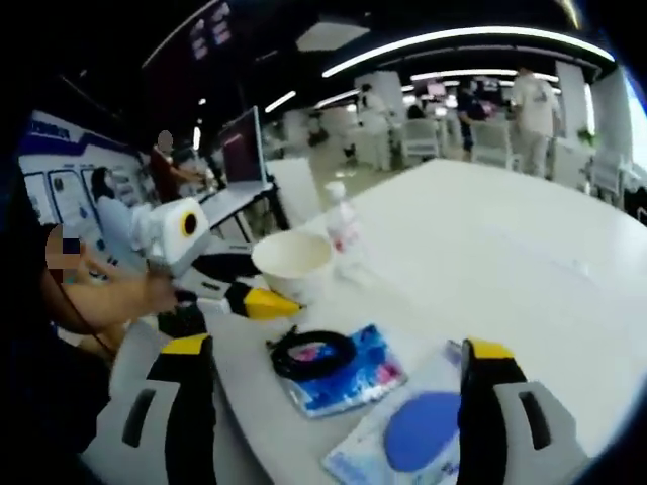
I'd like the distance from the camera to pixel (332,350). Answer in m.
0.273 meters

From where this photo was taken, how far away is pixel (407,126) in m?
2.409 meters

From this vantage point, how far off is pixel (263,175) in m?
0.557 meters

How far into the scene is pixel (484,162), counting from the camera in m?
1.683 meters

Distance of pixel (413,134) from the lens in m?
2.433 meters

